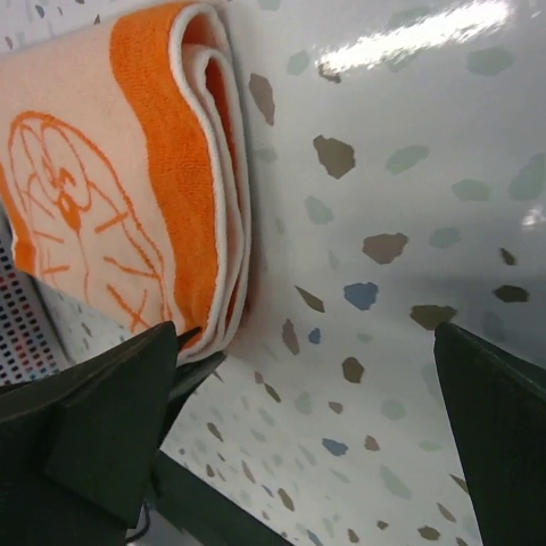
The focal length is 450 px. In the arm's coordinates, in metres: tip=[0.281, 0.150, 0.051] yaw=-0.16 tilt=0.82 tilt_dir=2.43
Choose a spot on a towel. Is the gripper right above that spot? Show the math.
Towel: pixel (101, 130)
Spot straight below the gripper: (377, 288)
Error right in the picture ≈ -0.157 m
Error up in the picture ≈ 0.047 m
Picture right, in the arm's axes = (cos(yaw), sin(yaw)) = (cos(-0.16), sin(-0.16)) = (0.987, -0.159)
Picture up, in the arm's axes = (-sin(yaw), cos(yaw)) = (0.159, 0.987)
Move = error right · picture right + error up · picture up = -0.157 · (0.987, -0.159) + 0.047 · (0.159, 0.987) = (-0.147, 0.071) m
Goal = tip + move = (0.281, 0.150) + (-0.147, 0.071) = (0.134, 0.221) m
Distance to move = √((-0.147)² + 0.071²) = 0.163 m
Lined up (within 0.02 m)? 0.163 ≥ 0.02, so no
